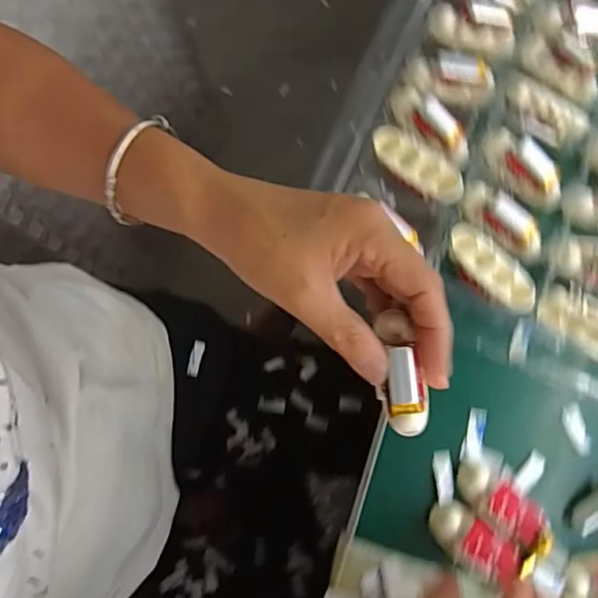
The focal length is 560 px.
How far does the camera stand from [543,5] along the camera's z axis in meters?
0.414

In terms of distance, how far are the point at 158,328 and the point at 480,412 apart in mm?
267

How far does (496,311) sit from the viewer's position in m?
0.364

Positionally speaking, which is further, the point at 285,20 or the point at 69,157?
the point at 285,20

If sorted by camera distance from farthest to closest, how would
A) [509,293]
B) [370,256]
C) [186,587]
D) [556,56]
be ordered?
[186,587] → [556,56] → [509,293] → [370,256]

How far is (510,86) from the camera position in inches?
15.47

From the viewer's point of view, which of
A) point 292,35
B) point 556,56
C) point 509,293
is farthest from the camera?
point 292,35

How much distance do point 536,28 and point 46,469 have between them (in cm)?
45.3

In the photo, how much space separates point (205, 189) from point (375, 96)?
0.511 ft

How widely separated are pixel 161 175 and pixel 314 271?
0.097 meters

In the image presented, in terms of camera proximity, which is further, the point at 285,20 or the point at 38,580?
the point at 285,20

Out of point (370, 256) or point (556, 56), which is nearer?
point (370, 256)

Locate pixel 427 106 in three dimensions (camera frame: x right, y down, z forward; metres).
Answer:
(0.086, -0.130, 0.377)

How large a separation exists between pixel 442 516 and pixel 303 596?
11.21 inches

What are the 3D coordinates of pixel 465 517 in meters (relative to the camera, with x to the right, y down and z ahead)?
(0.102, 0.134, 0.343)

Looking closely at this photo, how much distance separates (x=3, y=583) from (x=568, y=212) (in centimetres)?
41.1

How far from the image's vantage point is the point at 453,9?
407mm

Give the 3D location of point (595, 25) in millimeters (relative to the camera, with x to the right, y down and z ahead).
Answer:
(218, -201, 413)

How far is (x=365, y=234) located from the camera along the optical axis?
263 millimetres

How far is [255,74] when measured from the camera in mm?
1170

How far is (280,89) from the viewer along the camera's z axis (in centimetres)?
116.7

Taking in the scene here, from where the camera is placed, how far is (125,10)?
0.839 meters

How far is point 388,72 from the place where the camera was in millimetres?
380
